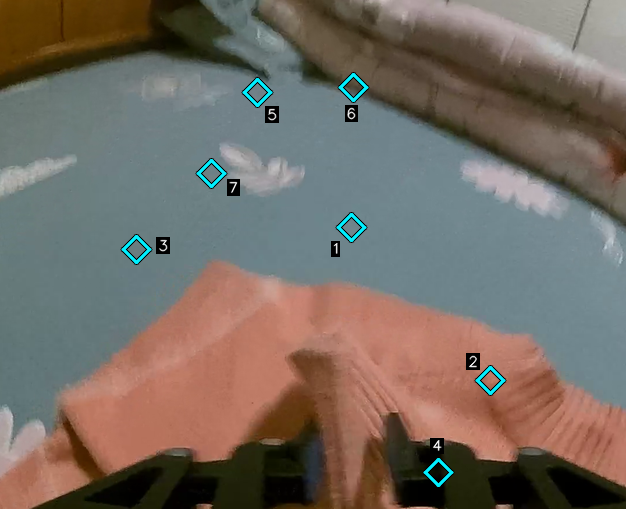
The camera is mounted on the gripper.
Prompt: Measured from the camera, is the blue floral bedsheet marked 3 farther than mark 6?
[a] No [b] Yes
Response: [a] No

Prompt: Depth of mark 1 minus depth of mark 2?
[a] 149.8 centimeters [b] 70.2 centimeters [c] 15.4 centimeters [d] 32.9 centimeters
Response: [c] 15.4 centimeters

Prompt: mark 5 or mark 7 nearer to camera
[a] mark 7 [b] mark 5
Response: [a] mark 7

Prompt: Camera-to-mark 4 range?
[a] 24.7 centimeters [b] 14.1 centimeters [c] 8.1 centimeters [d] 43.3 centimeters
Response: [c] 8.1 centimeters

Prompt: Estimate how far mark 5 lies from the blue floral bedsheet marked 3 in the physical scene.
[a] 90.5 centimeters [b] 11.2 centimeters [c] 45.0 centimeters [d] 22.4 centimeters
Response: [c] 45.0 centimeters

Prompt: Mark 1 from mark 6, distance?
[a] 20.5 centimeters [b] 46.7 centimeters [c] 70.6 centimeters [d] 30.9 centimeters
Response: [b] 46.7 centimeters

